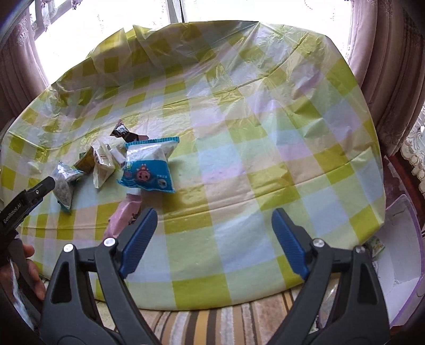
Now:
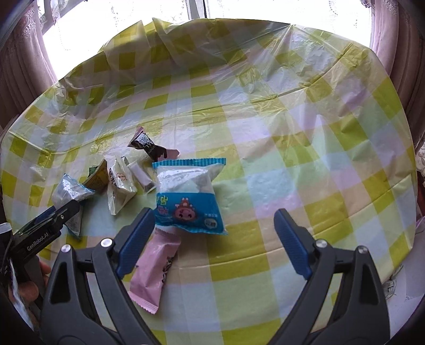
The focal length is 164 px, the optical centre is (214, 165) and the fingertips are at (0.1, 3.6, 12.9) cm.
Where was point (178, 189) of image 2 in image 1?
[140, 159]
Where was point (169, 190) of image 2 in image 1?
[133, 160]
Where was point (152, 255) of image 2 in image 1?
[120, 211]
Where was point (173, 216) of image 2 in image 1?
[135, 178]
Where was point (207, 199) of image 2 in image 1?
[159, 165]
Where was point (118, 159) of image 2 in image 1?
[102, 145]
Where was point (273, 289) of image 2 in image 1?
[216, 243]
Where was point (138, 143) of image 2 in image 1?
[117, 132]
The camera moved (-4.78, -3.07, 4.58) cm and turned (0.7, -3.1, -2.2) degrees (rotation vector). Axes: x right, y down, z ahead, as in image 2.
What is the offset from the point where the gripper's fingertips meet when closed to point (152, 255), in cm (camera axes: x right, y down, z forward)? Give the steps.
Match in image 1: (120, 211)
Lens distortion: too large to triangulate
Depth ≈ 12.4 cm
Right of the camera ≈ -5.7 cm
Down from the camera ≈ 8.1 cm
From the fingertips = (right, down, depth) - fingertips = (-5.7, 8.1, 12.4) - (0.1, 3.6, 12.9) = (-5.8, 4.5, -0.5) cm
Between the fingers? no
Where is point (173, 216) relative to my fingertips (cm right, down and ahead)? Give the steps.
Match in image 1: (135, 178)
Lens distortion: small
With the camera's turn undone = (135, 178) rotated by (-0.7, 3.1, 2.2) degrees = (145, 177)
Shift in y = 177 - 216 = -39 px
Pixels from centre = 177 - 165 = 12 px
Depth = (focal length * move down - pixels from centre * move ahead) / shift = (164 * (-3.07) - 12 * 4.58) / (-39) = (-503.48 - 54.96) / (-39) = -558.44 / (-39) = 14.3 cm
Right of the camera ≈ -3.8 cm
Down from the camera ≈ 4.7 cm
From the fingertips = (right, down, depth) - fingertips = (-3.8, 4.7, 14.3) - (0.1, 3.6, 12.9) = (-3.9, 1.1, 1.4) cm
Between the fingers? maybe
